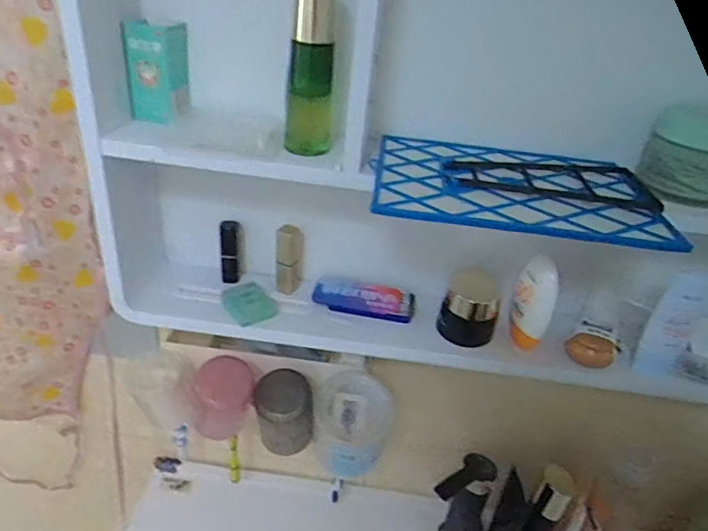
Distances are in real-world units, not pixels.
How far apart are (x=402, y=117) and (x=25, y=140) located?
499 mm

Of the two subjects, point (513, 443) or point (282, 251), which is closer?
point (282, 251)

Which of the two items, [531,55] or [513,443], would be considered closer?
[531,55]

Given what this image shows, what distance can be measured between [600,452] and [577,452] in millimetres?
29

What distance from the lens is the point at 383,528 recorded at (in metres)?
0.764

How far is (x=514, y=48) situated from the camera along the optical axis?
1.557ft

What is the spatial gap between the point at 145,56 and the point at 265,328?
0.904 ft

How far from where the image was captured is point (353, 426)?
2.081 ft

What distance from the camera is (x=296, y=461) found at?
0.802 m

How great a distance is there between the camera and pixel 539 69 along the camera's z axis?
0.445 meters

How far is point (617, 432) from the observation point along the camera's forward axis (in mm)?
662

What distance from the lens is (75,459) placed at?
0.839m

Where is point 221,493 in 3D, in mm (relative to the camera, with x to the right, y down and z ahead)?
(-195, 335, 770)

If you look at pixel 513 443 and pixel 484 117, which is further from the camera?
pixel 513 443

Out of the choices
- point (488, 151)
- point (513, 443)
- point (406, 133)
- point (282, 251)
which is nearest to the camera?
point (488, 151)

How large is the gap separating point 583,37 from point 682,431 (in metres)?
0.518

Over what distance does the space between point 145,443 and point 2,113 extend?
513mm

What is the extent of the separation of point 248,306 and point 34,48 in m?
0.318

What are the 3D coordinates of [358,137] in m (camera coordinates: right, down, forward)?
(0.003, -0.104, 0.426)

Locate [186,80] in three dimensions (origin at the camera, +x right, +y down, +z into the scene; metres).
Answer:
(-0.163, -0.179, 0.507)

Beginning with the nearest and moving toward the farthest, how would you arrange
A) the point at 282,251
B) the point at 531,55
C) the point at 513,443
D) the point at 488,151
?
1. the point at 531,55
2. the point at 488,151
3. the point at 282,251
4. the point at 513,443

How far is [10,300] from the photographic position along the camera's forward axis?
0.647 m

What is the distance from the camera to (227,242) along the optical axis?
579 millimetres
